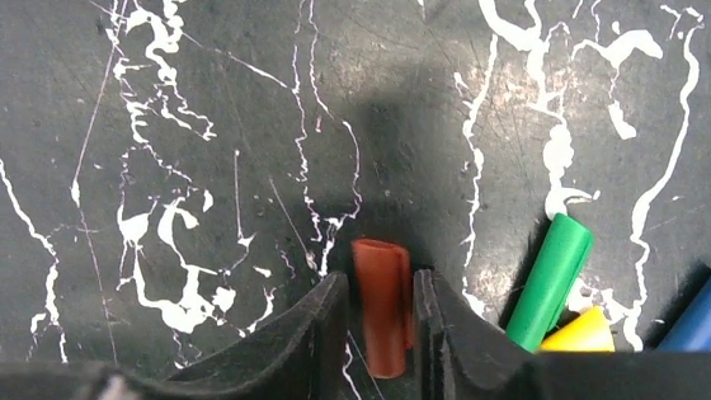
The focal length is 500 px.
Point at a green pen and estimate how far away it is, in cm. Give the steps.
Pixel: (560, 262)
Opposite edges: (530, 275), (568, 292)
Apparent span = √((568 - 530)² + (292 - 275)²) = 42 px
Actual span ≈ 1.2 cm
Distance from the camera = focal length × actual span / apparent span = 500 × 1.2 / 42 = 14.3 cm
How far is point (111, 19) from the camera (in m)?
0.14
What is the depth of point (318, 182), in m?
0.15
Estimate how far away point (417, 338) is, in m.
0.14
